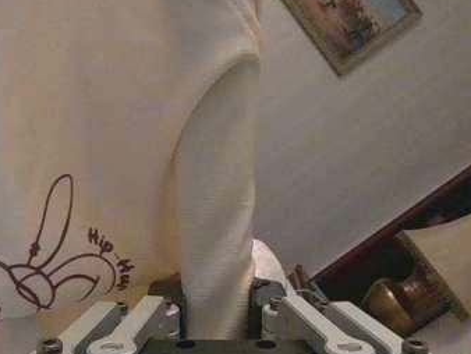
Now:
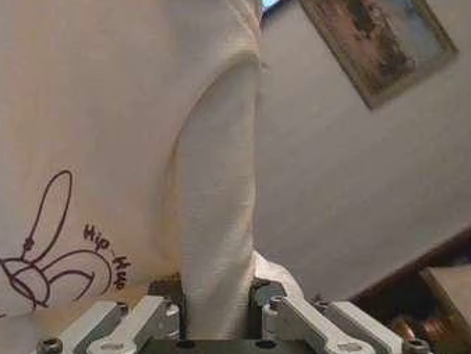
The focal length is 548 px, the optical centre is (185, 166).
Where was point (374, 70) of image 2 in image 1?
[340, 37]
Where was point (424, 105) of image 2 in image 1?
[391, 69]
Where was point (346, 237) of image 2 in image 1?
[323, 205]
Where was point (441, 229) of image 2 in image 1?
[414, 190]
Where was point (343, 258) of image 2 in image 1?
[321, 226]
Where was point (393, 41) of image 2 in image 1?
[358, 7]
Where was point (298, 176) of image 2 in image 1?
[272, 148]
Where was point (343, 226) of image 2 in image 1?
[319, 194]
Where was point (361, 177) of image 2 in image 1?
[334, 145]
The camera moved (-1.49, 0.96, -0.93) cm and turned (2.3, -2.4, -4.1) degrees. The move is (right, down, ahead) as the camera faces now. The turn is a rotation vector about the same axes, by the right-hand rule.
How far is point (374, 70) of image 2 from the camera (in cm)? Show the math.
Same point in image 1: (340, 37)
Lens distortion: small
Without the rotation = (340, 37) rotated by (-2.3, 2.4, 4.1) degrees = (372, 71)
Disparity in x = 372 - 374 = -2 px, too small to triangulate
Estimated depth: about 341.6 cm
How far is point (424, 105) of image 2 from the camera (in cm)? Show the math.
Same point in image 1: (391, 69)
Lens distortion: small
Without the rotation = (391, 69) rotated by (-2.3, 2.4, 4.1) degrees = (422, 106)
Disparity in x = 422 - 424 = -2 px, too small to triangulate
Estimated depth: about 341.1 cm
